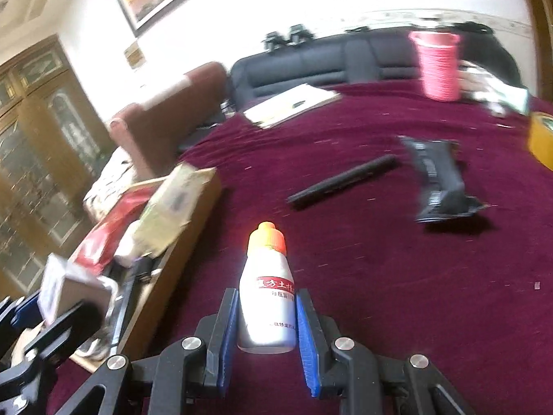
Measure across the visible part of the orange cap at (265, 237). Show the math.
True span ~ 1.9 cm
Edges: (249, 237), (284, 238)
Span in pixels = sqrt((284 - 249)**2 + (238 - 237)**2) = 35 px
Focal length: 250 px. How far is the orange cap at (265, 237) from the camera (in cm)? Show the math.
Distance = focal length * true span / span in pixels = 250 * 1.9 / 35 = 13.6 cm
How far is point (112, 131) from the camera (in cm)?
116.7
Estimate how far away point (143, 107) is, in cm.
116.9
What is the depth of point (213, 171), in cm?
34.5
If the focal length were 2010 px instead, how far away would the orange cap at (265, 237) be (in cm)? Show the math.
Distance = focal length * true span / span in pixels = 2010 * 1.9 / 35 = 109.1 cm
